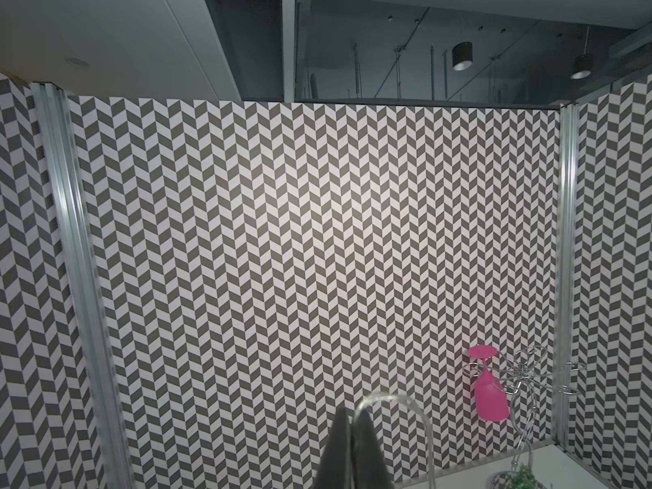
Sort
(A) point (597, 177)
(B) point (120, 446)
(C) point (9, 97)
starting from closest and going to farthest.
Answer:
(C) point (9, 97) < (B) point (120, 446) < (A) point (597, 177)

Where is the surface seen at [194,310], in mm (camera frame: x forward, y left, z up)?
(630, 299, -144)

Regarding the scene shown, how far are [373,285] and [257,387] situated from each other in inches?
14.64

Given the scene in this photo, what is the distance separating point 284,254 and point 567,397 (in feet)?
3.021

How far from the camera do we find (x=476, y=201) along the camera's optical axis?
27.92 inches

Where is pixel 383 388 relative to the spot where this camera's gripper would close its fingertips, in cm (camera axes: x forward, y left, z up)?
(62.1, -15.2, -30.8)

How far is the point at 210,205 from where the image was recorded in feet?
2.024

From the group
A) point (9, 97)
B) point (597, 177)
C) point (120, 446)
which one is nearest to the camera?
point (9, 97)

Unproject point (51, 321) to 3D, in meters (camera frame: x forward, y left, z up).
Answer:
(0.502, 0.495, -0.131)

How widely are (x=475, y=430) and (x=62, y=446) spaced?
0.967 metres

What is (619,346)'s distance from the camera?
654 millimetres

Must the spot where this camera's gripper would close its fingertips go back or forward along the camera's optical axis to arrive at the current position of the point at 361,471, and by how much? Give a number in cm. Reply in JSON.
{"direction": "back", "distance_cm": 3.2}

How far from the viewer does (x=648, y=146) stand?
586 millimetres

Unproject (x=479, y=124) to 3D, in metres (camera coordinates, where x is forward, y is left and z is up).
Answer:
(0.691, -0.387, 0.283)

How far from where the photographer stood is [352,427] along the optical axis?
8.5cm

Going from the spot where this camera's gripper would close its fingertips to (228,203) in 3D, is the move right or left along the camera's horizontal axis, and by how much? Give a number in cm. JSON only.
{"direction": "left", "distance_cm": 21.9}

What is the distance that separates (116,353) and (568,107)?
124.0cm

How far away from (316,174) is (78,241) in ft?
1.647

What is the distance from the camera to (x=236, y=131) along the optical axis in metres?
0.613

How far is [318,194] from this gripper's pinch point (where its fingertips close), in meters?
0.579

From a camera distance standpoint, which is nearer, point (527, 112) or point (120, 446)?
point (120, 446)

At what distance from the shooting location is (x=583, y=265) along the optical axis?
0.725 meters

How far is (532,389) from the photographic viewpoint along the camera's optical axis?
2.462 ft

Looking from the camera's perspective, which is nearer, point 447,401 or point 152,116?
point 152,116

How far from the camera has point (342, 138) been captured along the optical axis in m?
0.645

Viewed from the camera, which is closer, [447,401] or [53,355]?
[53,355]

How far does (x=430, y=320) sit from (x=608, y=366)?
469 millimetres
